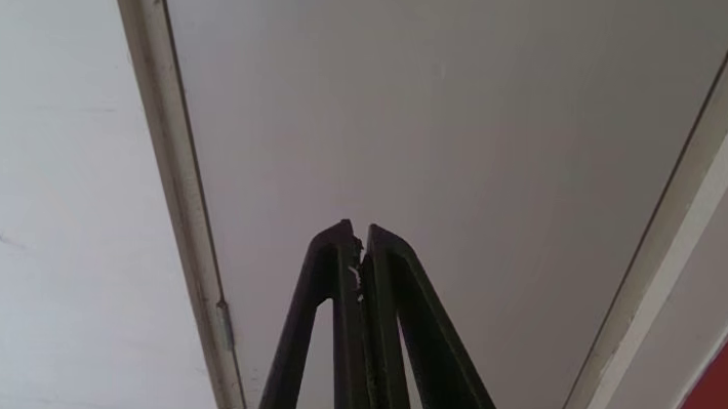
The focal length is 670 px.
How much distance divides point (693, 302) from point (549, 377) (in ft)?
0.786

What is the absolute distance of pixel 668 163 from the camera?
69.6 centimetres

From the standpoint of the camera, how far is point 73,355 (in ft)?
3.049

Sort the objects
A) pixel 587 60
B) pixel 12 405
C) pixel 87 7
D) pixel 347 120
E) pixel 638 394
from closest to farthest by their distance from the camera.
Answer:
1. pixel 87 7
2. pixel 587 60
3. pixel 347 120
4. pixel 638 394
5. pixel 12 405

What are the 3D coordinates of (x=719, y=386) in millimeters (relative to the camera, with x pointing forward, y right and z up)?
(799, 410, -214)

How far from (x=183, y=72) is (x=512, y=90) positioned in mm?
315

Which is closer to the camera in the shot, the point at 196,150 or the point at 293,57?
the point at 293,57

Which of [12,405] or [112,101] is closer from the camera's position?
[112,101]

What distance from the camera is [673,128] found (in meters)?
0.671

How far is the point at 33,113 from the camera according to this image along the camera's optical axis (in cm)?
65.6

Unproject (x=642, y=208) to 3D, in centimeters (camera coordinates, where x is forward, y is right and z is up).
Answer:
(73.5, 28.9, -0.7)

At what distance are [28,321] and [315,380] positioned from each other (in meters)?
0.420

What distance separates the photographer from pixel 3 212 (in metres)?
0.747

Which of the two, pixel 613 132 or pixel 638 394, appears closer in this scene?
pixel 613 132

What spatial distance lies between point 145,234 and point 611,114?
20.03 inches

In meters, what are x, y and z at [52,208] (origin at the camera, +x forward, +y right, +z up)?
(0.739, -0.358, -0.004)

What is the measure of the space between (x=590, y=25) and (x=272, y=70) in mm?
283

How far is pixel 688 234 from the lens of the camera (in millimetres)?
728

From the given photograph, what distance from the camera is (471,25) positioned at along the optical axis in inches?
24.09

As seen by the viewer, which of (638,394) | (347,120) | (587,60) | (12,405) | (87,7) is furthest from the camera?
(12,405)

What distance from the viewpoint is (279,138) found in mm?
702

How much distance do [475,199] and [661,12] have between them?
24.3 centimetres

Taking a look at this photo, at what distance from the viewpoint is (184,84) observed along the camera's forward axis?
665mm
